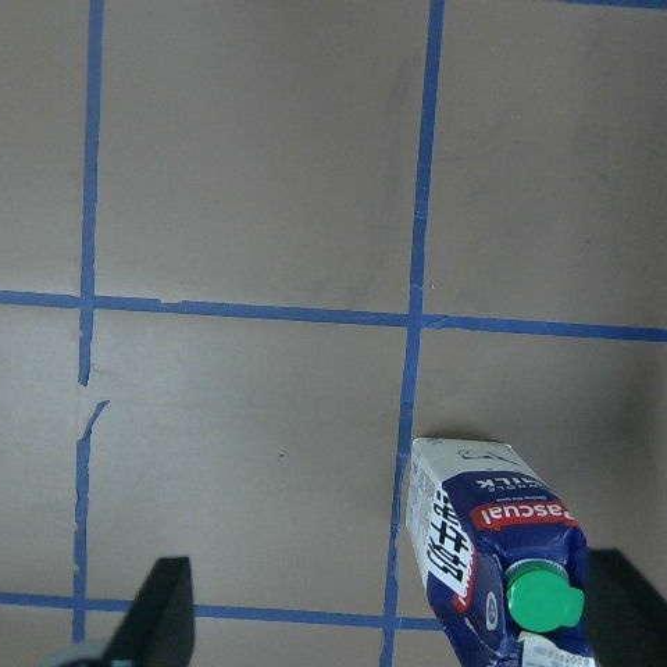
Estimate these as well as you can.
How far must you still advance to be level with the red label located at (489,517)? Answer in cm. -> around 16.3 centimeters
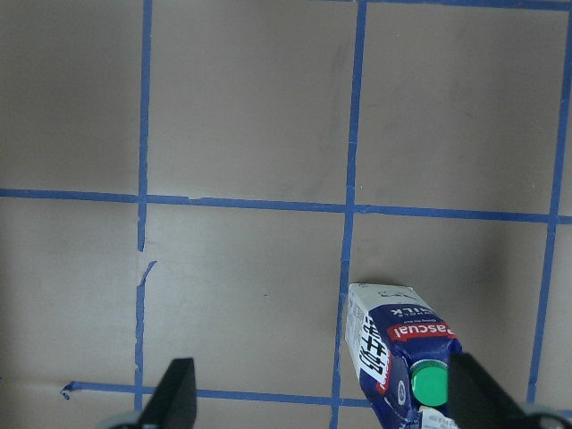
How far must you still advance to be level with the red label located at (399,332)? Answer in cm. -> around 16.6 centimeters
